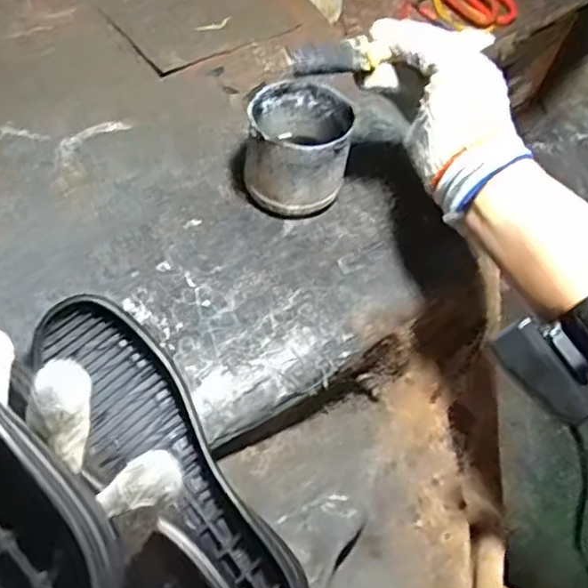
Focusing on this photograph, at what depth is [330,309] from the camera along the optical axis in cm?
53.9

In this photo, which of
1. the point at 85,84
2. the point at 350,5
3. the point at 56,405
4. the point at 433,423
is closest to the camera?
the point at 56,405

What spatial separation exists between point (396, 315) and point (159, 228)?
0.221 meters

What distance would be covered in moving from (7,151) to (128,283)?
0.197 m

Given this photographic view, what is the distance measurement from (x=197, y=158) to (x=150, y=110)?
7.7cm

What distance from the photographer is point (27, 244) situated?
1.818 ft

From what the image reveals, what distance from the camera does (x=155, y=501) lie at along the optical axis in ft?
0.832

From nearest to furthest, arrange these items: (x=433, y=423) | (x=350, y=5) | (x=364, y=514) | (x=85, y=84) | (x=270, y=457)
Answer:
1. (x=364, y=514)
2. (x=270, y=457)
3. (x=433, y=423)
4. (x=85, y=84)
5. (x=350, y=5)

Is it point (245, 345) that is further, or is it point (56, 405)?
point (245, 345)

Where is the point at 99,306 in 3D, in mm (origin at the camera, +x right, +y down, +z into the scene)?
(-145, 9, 481)

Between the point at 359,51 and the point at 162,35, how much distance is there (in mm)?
328

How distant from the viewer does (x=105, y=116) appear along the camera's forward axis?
25.05 inches

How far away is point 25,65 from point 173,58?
157 millimetres

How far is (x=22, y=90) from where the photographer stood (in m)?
0.651

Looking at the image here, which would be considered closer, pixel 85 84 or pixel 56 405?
pixel 56 405

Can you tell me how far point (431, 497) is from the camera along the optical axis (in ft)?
1.847

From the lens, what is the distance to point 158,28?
0.725 metres

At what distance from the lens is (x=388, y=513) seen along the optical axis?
0.539 meters

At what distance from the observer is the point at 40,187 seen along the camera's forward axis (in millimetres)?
588

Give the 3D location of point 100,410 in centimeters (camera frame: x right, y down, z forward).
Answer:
(-13.9, 8.4, 46.9)

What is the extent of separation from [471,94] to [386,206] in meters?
0.175

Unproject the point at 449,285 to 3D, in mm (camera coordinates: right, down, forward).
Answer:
(154, -9, 647)
